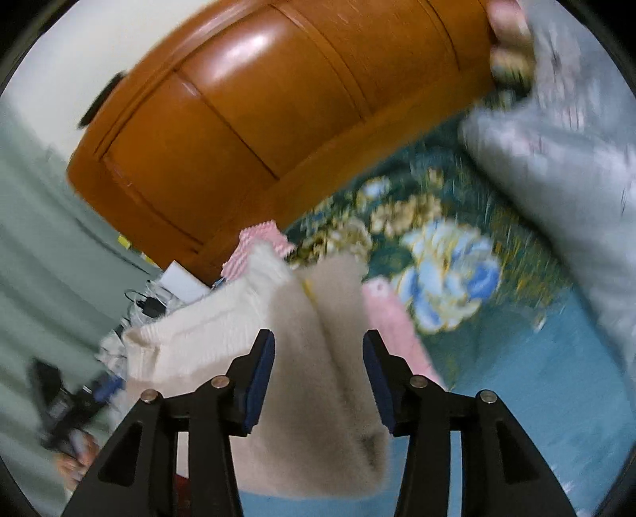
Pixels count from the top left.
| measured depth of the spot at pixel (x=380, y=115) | 20.2 in |
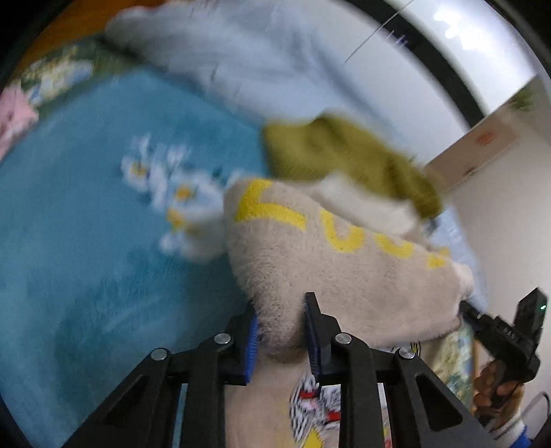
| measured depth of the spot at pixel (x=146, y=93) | 10.8 in |
